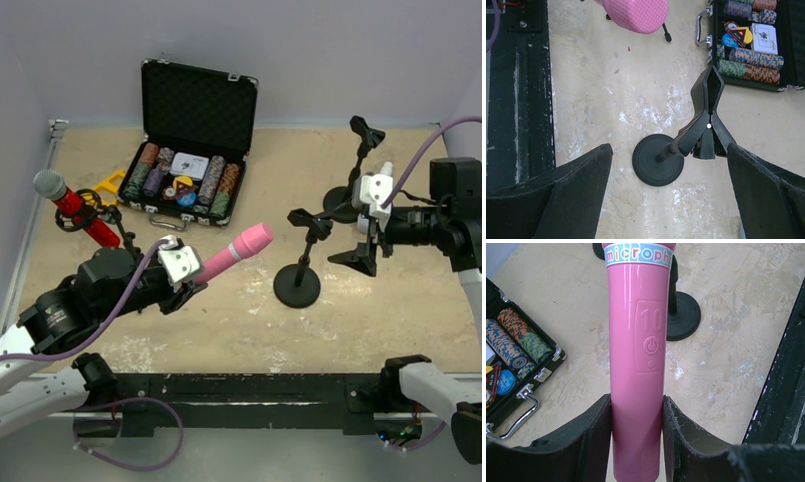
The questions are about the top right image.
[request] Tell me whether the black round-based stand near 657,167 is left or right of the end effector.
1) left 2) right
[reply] 1
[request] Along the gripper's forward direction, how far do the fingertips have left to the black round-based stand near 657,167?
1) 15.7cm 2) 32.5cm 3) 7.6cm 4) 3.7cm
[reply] 1
